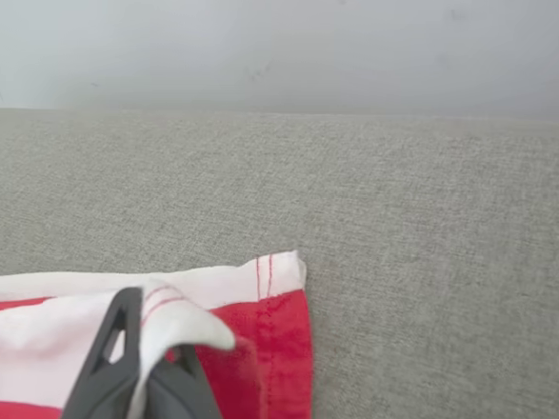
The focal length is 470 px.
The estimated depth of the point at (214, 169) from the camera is 25 cm.
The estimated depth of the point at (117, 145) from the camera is 29 cm.
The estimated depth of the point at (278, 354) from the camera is 16 cm.
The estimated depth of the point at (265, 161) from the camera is 25 cm.
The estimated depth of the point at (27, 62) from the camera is 68 cm.
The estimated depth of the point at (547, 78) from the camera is 45 cm.
